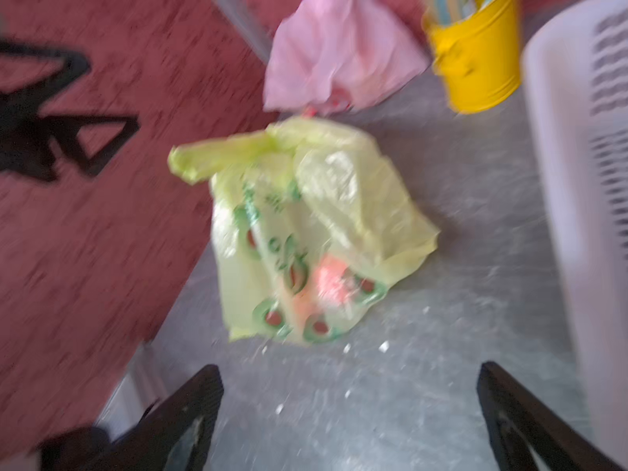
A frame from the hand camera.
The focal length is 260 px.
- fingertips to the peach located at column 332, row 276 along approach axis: 0.17m
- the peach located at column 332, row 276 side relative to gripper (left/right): left
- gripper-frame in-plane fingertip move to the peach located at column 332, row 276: 0.02m left / 0.08m down
